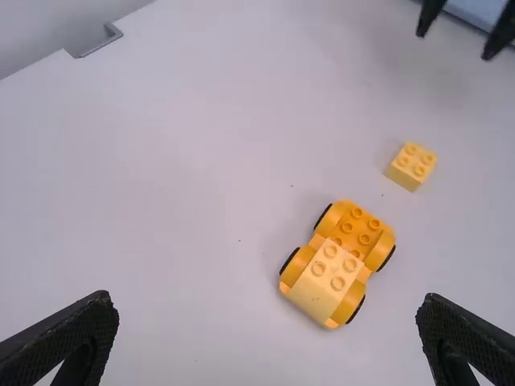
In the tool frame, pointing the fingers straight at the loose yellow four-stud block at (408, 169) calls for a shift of 12.9cm to the right and 3.0cm down.
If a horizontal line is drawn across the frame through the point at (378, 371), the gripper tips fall above it.
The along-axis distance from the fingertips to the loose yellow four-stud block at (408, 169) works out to 19.3cm.
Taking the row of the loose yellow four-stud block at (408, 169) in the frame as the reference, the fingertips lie below it.
